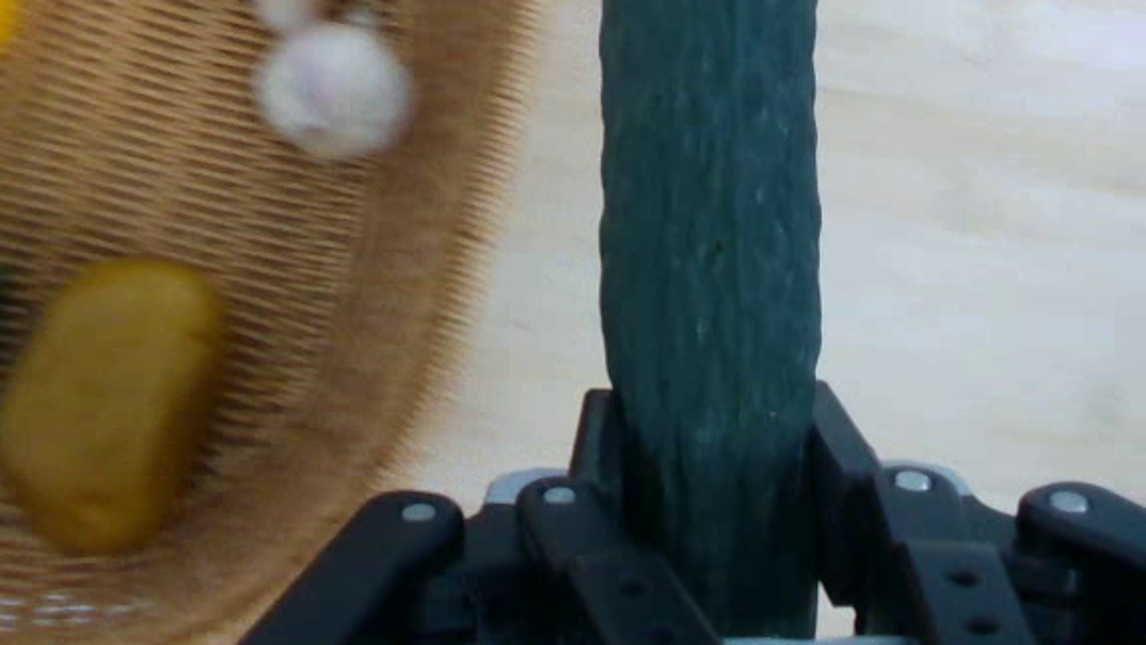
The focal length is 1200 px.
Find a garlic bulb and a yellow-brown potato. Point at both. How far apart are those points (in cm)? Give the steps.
Garlic bulb: at (335, 88), depth ≈ 39.1 cm
Yellow-brown potato: at (118, 375), depth ≈ 36.7 cm
Gap across the image ≈ 11.1 cm
Depth gap = 39.1 - 36.7 = 2.4 cm
Distance = √(gap across the image² + depth gap²) = √(11.1² + 2.4²) = 11.4 cm
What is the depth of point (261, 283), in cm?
42.4
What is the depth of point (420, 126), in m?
0.422
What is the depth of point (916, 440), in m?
0.443
